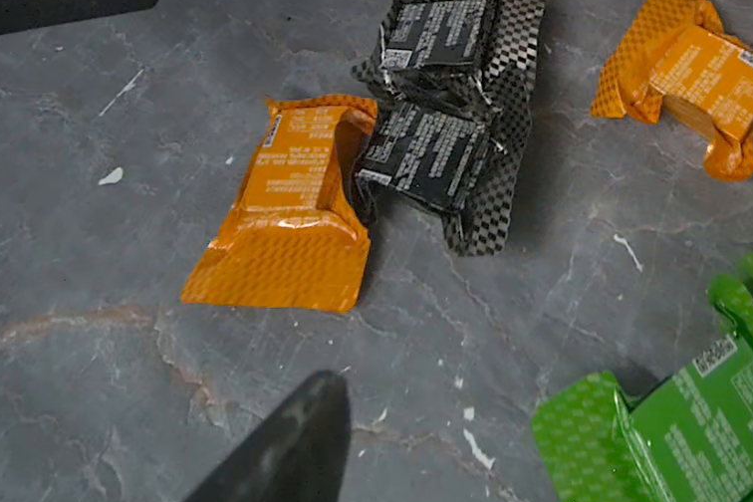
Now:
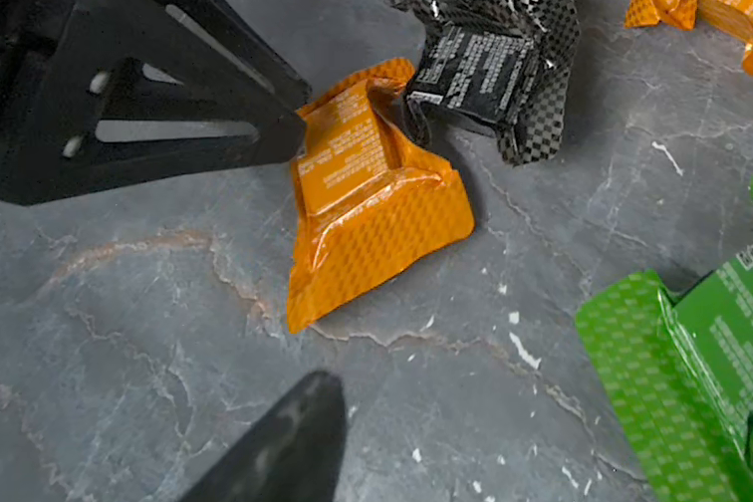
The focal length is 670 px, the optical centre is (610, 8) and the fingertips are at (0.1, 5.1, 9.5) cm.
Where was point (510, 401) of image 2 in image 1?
out of view
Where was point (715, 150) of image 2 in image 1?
[675, 247]
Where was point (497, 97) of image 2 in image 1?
[446, 181]
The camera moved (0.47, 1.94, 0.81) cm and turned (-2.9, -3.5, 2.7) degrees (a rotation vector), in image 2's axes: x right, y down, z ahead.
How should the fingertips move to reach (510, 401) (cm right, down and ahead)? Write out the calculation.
In image 1: out of view, so can't triangulate
Depth by eye ≈ 20.6 cm
Right of the camera ≈ -3.1 cm
Down from the camera ≈ 11.3 cm
Offset = (right, down, depth) - fingertips = (-3.1, 11.3, 20.6) - (0.1, 5.1, 9.5) = (-3.2, 6.2, 11.1) cm
Between the fingers? no
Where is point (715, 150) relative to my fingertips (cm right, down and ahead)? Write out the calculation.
In image 1: (675, 247)
Lens distortion: small, but non-square pixels can throw off triangulation
Depth by eye ≈ 23.1 cm
Right of the camera ≈ 3.6 cm
Down from the camera ≈ 4.6 cm
Offset = (right, down, depth) - fingertips = (3.6, 4.6, 23.1) - (0.1, 5.1, 9.5) = (3.5, -0.5, 13.6) cm
Between the fingers? no
